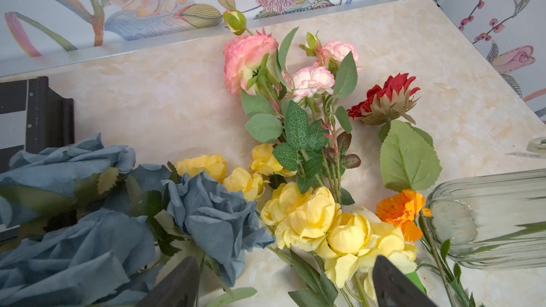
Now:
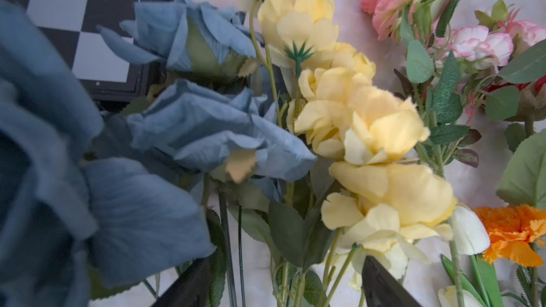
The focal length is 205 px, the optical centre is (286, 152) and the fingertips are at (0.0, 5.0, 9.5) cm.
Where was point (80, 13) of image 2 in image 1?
out of view
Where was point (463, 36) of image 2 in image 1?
[296, 82]
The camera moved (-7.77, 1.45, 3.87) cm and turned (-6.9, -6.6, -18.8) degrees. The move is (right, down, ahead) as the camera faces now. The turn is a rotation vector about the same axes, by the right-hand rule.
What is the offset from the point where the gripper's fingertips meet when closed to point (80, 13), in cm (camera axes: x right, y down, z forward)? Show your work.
Same point in image 1: out of view, so can't triangulate
Depth ≈ 15.6 cm
Right of the camera ≈ -15.7 cm
Down from the camera ≈ -9.9 cm
From the fingertips = (right, down, depth) - fingertips = (-15.7, -9.9, 15.6) - (0.0, 5.0, 9.5) = (-15.7, -14.9, 6.1) cm
Would closing now pinch that exact spot? no
